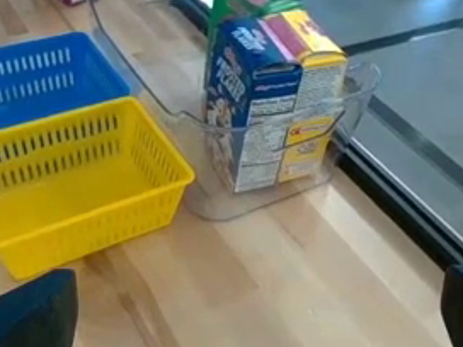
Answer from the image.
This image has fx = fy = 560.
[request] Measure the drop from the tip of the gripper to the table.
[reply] The drop is 24.7 centimeters.
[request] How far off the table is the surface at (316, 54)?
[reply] Its height is 12.9 centimeters.
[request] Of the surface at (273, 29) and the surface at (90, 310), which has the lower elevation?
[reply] It's the surface at (90, 310).
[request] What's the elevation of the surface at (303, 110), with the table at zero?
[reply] Its height is 8.7 centimeters.
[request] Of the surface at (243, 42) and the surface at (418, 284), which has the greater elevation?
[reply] It's the surface at (243, 42).
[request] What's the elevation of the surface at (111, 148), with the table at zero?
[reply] It's 1.6 centimeters up.
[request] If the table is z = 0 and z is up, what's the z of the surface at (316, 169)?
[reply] Its height is 1.6 centimeters.
